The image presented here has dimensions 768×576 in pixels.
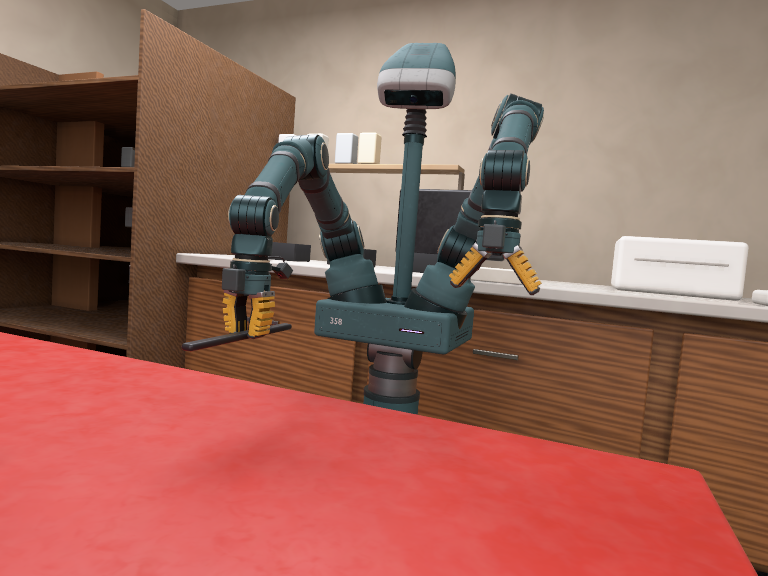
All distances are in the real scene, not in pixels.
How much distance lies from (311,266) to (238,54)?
2.747 meters

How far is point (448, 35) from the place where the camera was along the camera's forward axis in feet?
11.378

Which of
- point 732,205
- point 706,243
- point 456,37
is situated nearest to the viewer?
point 706,243

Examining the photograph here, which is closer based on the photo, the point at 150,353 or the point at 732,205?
the point at 150,353

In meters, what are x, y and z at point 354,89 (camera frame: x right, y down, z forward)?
(-0.218, -1.464, 3.742)

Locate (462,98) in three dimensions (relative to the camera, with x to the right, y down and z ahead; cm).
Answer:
(53.4, -128.8, 344.8)

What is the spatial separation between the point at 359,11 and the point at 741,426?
11.397 feet

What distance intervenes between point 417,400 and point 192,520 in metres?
0.917

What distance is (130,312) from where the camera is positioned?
2287 millimetres

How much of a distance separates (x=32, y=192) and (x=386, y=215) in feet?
7.428

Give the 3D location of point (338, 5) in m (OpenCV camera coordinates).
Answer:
(-0.338, -2.097, 3.765)

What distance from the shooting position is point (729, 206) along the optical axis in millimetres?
2902

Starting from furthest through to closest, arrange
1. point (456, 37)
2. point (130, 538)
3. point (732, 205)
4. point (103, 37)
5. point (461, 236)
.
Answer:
point (103, 37) > point (456, 37) > point (732, 205) > point (461, 236) > point (130, 538)

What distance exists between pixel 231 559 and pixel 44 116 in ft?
11.444

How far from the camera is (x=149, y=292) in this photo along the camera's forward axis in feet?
7.762

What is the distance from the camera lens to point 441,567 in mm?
524

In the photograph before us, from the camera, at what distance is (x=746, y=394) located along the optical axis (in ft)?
5.639

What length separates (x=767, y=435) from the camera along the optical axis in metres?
1.701

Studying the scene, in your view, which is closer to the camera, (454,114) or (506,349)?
(506,349)

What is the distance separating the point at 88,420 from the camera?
0.855m

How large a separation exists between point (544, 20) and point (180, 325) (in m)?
2.875

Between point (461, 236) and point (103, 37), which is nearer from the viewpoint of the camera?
point (461, 236)

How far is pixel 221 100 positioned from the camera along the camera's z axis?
2687 millimetres
